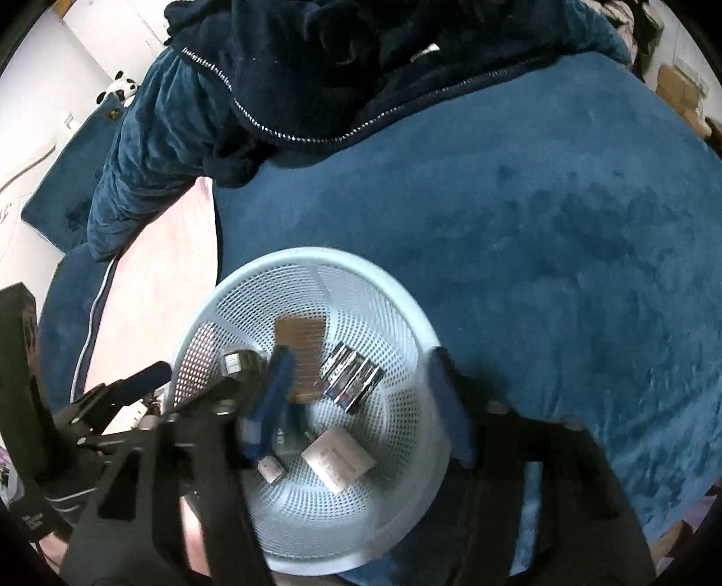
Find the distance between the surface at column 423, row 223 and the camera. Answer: 0.227 metres
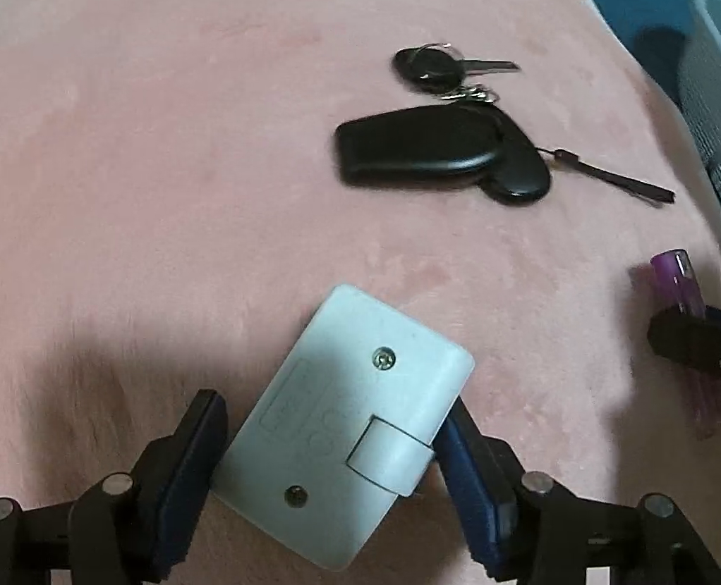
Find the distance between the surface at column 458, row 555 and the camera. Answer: 0.105 metres
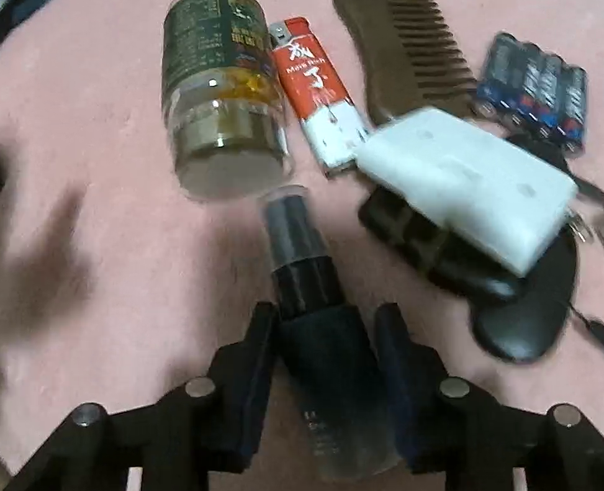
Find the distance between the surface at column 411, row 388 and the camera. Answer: 0.080 metres
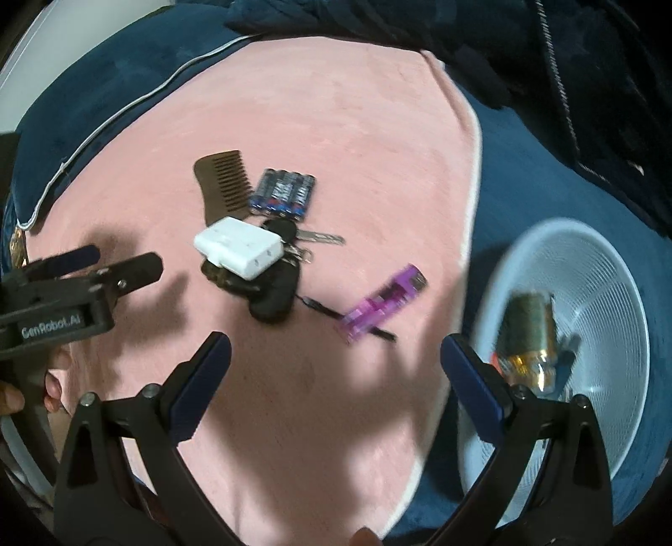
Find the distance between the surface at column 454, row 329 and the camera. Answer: 0.162 metres
